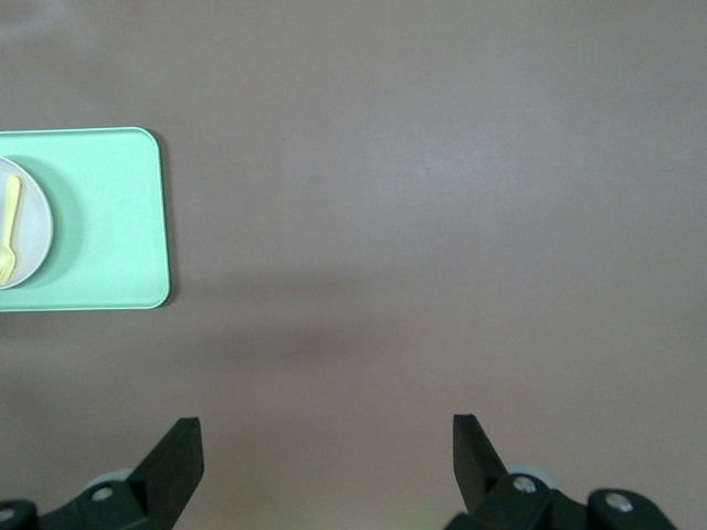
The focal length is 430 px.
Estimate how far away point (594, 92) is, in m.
0.58
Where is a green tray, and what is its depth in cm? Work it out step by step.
Location: (99, 176)
Edge pixels: (81, 129), (85, 308)
Apparent span = sqrt((85 - 81)^2 + (308 - 129)^2) = 179 px
Real span ≈ 26.5 cm
Distance from the camera = focal length * real span / apparent span = 430 * 26.5 / 179 = 63.7 cm
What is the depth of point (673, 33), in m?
0.57
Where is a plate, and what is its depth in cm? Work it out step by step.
Location: (33, 223)
Edge pixels: (26, 172), (26, 278)
Apparent span = 278 - 172 = 106 px
Real span ≈ 15.7 cm
Distance from the camera = focal length * real span / apparent span = 430 * 15.7 / 106 = 63.7 cm
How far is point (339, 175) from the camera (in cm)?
61.2
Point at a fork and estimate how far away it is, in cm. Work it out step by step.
Location: (8, 258)
Edge pixels: (6, 283), (13, 175)
Apparent span = sqrt((13 - 6)^2 + (283 - 175)^2) = 108 px
Real span ≈ 16.1 cm
Distance from the camera = focal length * real span / apparent span = 430 * 16.1 / 108 = 64.1 cm
